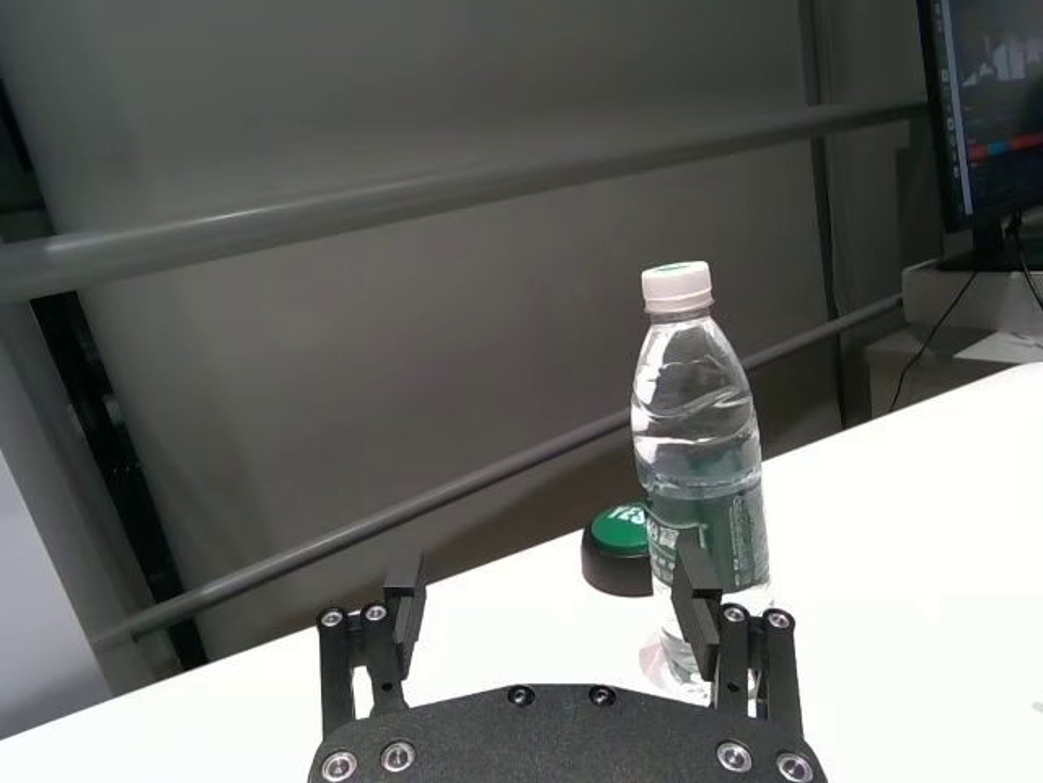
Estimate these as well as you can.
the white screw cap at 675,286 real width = 3.2 cm
